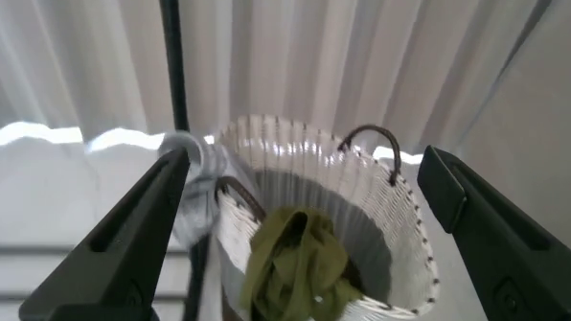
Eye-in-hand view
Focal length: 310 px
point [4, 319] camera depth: 718 millimeters.
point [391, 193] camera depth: 607 millimeters.
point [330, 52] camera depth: 1157 millimeters.
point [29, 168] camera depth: 1122 millimeters.
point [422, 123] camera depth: 1349 millimeters.
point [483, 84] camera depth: 1232 millimeters.
